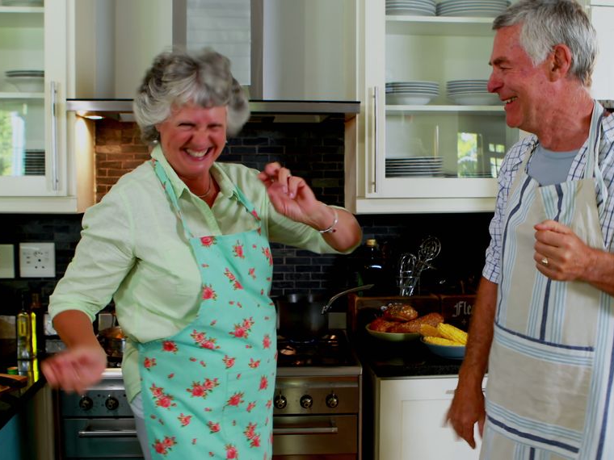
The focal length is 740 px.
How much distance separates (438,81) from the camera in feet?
8.83

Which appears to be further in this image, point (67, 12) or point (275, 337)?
point (67, 12)

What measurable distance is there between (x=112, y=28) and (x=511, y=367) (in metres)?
2.02

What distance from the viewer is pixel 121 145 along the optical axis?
294 cm

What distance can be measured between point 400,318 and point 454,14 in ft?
3.67

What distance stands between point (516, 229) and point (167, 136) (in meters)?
0.80

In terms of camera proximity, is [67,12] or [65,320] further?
[67,12]

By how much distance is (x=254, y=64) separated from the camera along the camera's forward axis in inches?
103

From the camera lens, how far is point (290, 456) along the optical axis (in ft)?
8.10

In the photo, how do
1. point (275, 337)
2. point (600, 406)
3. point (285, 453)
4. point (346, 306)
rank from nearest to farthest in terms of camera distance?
point (600, 406), point (275, 337), point (285, 453), point (346, 306)

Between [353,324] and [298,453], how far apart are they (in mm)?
595

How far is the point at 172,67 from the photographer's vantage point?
1600 millimetres

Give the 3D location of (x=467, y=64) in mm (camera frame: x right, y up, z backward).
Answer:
(588, 606, -2702)

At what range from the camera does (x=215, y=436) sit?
5.53ft

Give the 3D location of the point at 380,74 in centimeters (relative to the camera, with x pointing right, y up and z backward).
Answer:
(26, 54, -256)

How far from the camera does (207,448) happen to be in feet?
5.52

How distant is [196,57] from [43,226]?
5.31 feet

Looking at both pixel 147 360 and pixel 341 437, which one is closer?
pixel 147 360

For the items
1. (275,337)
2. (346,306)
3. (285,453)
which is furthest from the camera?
(346,306)

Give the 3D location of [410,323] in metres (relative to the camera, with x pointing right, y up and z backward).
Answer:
(0.37, -0.34, -2.68)

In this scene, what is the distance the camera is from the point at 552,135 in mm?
1604

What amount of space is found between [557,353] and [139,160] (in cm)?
193

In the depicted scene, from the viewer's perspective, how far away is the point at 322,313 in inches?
112
